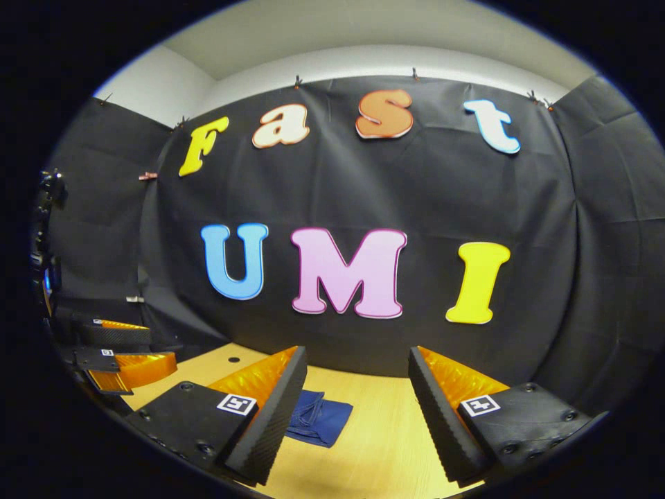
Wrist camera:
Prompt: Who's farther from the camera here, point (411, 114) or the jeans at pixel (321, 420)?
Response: Point (411, 114).

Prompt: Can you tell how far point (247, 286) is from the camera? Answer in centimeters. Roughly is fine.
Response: 80 cm.

